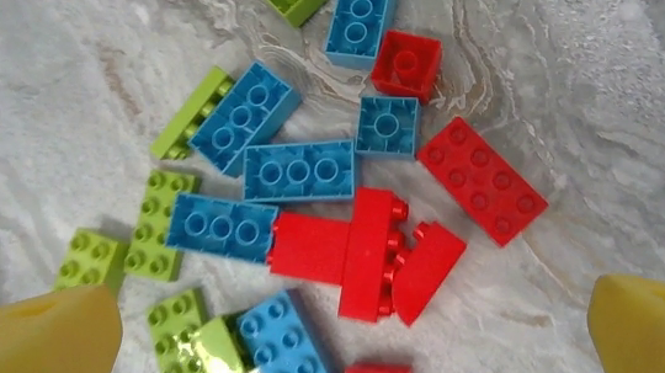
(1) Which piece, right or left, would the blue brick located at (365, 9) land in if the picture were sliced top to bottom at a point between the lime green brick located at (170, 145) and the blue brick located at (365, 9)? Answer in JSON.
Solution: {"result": "right"}
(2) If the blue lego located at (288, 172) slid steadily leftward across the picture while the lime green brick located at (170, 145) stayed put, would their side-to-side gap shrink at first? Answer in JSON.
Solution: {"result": "yes"}
